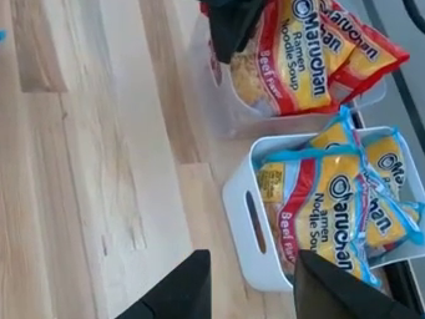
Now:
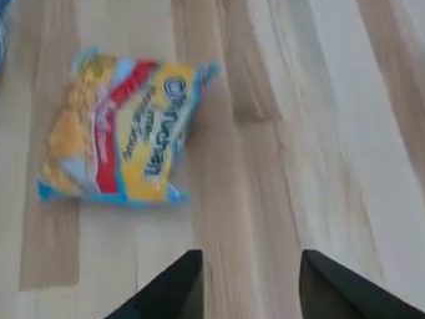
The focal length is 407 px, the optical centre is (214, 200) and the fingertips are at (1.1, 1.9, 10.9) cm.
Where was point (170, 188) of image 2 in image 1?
out of view
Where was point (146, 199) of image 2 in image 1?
out of view
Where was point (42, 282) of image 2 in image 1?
out of view
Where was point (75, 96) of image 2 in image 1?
out of view
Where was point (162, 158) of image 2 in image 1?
out of view
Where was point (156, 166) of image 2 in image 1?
out of view
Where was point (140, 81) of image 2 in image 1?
out of view
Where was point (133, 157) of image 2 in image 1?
out of view
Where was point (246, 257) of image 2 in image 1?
[28, 207]
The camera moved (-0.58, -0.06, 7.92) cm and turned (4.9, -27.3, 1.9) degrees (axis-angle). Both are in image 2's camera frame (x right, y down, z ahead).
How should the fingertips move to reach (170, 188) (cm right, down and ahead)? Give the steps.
Match in image 1: out of view, so can't triangulate
Depth: about 28.7 cm
Right of the camera = (x - centre x) * depth / focal length = (170 - 214) * 28.7 / 407 = -3.1 cm
Down from the camera = (y - centre y) * depth / focal length = (188 - 200) * 28.7 / 407 = -0.8 cm
Offset = (right, down, depth) - fingertips = (-3.1, -0.8, 28.7) - (1.1, 1.9, 10.9) = (-4.2, -2.7, 17.8) cm
Between the fingers? no
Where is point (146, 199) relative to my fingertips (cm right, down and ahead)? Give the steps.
Match in image 1: out of view, so can't triangulate
Depth: about 29.0 cm
Right of the camera = (x - centre x) * depth / focal length = (146 - 214) * 29.0 / 407 = -4.8 cm
Down from the camera = (y - centre y) * depth / focal length = (199 - 200) * 29.0 / 407 = -0.1 cm
Offset = (right, down, depth) - fingertips = (-4.8, -0.1, 29.0) - (1.1, 1.9, 10.9) = (-5.9, -2.0, 18.1) cm
Between the fingers? no
